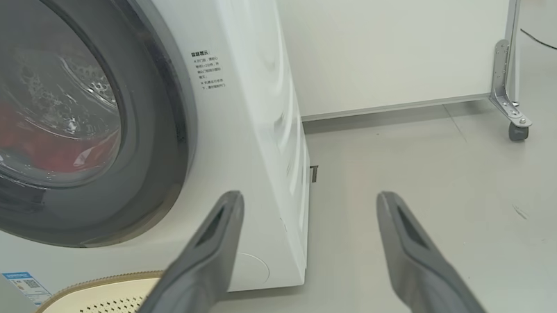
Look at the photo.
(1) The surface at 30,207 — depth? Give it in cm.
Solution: ~51.9 cm
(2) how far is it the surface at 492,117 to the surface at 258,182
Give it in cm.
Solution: ~81.5 cm
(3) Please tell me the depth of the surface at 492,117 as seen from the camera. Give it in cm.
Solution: ~96.1 cm
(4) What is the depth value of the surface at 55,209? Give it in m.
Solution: ~0.518 m
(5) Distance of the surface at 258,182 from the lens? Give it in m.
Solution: ~0.492 m
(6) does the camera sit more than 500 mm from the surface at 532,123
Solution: yes
